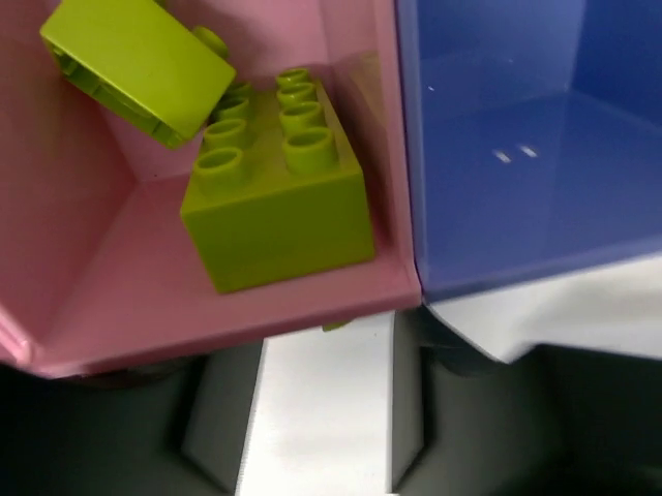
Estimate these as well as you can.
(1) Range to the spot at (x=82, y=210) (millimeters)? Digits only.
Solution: 99
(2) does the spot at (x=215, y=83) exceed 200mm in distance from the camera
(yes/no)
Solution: No
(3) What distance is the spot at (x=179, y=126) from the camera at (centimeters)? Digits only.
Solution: 8.8
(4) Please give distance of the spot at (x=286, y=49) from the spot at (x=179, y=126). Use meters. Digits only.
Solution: 0.042
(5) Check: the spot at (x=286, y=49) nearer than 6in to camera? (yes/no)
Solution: Yes
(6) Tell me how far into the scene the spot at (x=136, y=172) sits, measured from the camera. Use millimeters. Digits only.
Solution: 124
